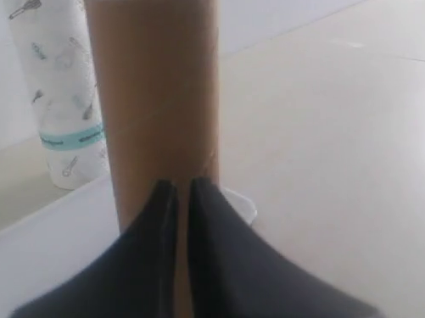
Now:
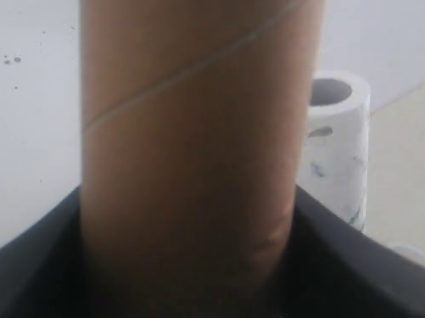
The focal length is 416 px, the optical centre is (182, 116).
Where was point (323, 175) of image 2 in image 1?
[44, 57]
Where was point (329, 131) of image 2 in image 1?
[38, 2]
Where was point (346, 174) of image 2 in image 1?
[67, 56]
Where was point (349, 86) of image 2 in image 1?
out of view
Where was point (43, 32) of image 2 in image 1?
out of view
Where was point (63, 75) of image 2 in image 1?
out of view
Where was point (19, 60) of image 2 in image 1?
out of view
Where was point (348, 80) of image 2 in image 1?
out of view
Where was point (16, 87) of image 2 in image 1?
out of view
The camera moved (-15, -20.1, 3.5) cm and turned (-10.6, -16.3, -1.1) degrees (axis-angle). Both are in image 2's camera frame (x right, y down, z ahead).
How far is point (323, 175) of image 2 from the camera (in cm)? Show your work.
In image 1: (44, 57)
Lens distortion: small
With the camera's turn undone = (44, 57) rotated by (10.6, 16.3, 1.1) degrees = (166, -21)
Parallax in y = -21 - 175 = -196 px
Pixels from centre = -21 - 116 = -137 px
Depth = (focal length * move down - pixels from centre * move ahead) / parallax = (416 * (-20.1) - (-137) * 3.5) / (-196) = (-8361.6 - (-479.5)) / (-196) = -7882.1 / (-196) = 40.2 cm
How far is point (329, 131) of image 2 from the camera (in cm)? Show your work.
In image 1: (38, 2)
Lens distortion: small
With the camera's turn undone = (38, 2) rotated by (10.6, 16.3, 1.1) degrees = (160, -79)
Parallax in y = -79 - 131 = -210 px
Pixels from centre = -79 - 116 = -195 px
Depth = (focal length * move down - pixels from centre * move ahead) / parallax = (416 * (-20.1) - (-195) * 3.5) / (-210) = (-8361.6 - (-682.5)) / (-210) = -7679.1 / (-210) = 36.6 cm
